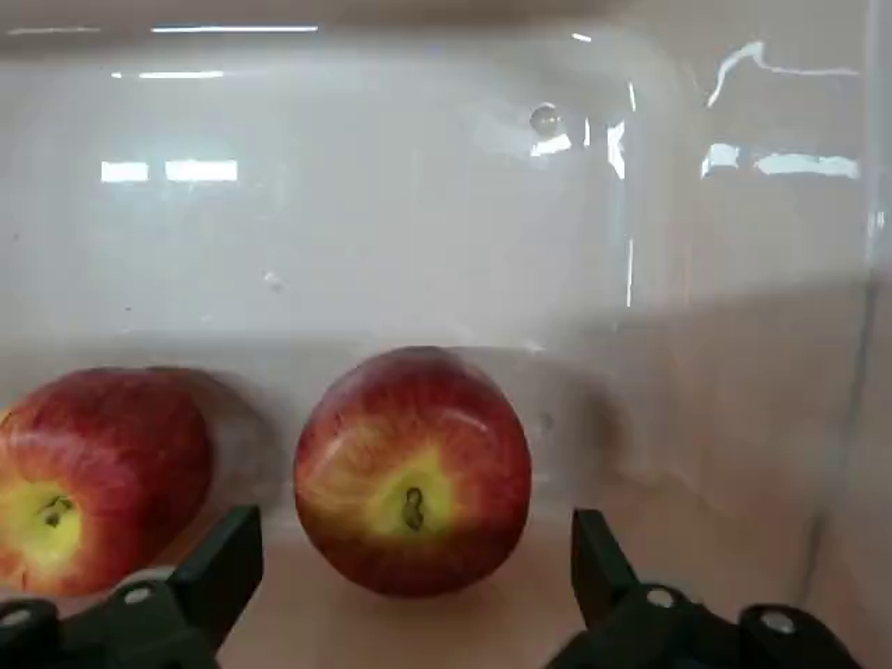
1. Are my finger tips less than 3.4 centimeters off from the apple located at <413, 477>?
yes
